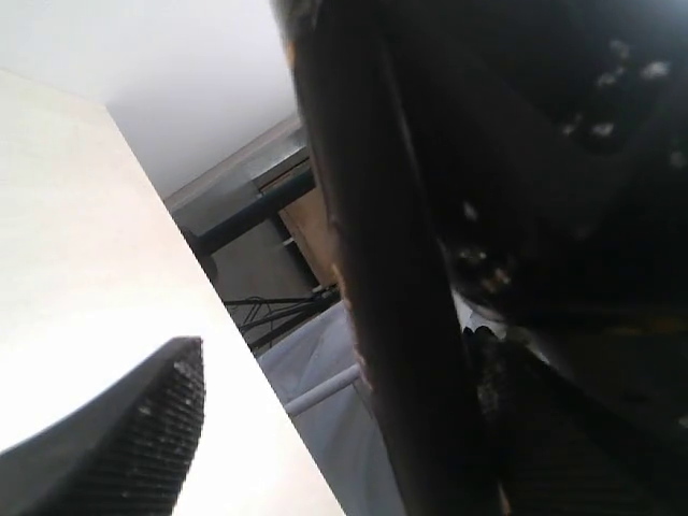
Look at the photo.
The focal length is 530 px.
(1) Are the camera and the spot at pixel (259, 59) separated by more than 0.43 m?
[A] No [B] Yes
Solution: [B] Yes
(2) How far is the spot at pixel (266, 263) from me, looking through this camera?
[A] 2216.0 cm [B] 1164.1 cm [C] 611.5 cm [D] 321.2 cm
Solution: [D] 321.2 cm
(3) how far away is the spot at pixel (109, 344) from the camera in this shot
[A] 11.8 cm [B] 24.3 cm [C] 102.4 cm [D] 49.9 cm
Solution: [D] 49.9 cm
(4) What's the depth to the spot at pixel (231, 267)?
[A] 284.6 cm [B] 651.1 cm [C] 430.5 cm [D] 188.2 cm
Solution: [A] 284.6 cm
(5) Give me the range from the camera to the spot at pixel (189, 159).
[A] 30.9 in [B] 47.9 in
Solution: [B] 47.9 in
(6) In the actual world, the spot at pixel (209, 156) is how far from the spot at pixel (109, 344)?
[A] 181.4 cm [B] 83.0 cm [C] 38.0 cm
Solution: [B] 83.0 cm
